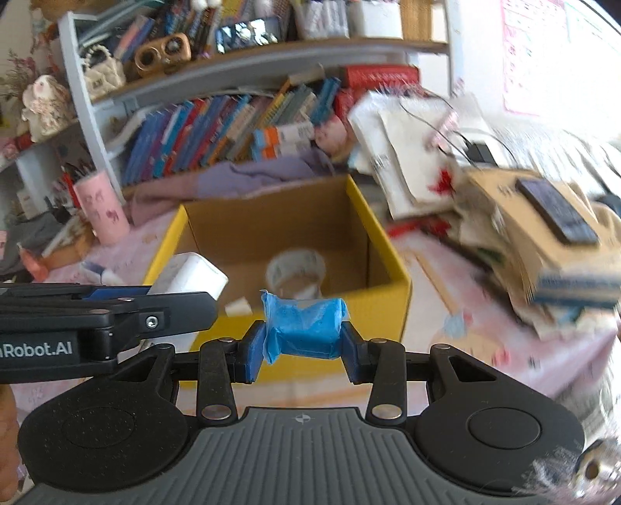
Along the camera's viewing axis, point (493, 223) is 29.3 cm out.
Along the camera's viewing axis, point (169, 203) is 63.6 cm out.
Relative to the camera, point (115, 212) sits at a depth of 54.8 cm.
Point (380, 136) appears at a camera distance of 50.9 cm.
The distance between the lens and point (55, 254) is 50.5 cm.
Measured in 3D, the distance from point (55, 254) to point (417, 326) is 74.9 cm.
Point (417, 326) sits 31.7 cm from the camera.
